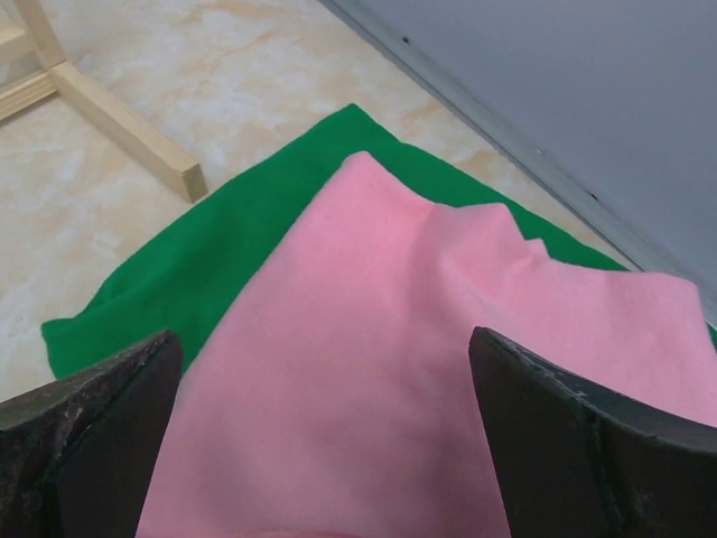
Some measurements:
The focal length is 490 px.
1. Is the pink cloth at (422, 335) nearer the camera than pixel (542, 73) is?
Yes
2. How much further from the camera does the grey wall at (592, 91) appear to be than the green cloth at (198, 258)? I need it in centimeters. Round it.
9 cm
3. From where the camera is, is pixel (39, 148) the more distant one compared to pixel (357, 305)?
Yes
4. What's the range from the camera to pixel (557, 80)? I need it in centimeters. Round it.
32 cm
